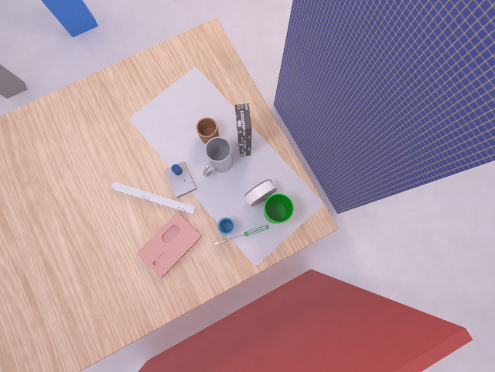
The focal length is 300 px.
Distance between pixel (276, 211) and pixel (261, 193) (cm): 10.0
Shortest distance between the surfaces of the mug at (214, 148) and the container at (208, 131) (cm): 2.3
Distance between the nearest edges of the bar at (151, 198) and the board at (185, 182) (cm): 0.9
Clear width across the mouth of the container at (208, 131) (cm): 4.9
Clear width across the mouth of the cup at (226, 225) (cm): 3.6
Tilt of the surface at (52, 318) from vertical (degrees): 90
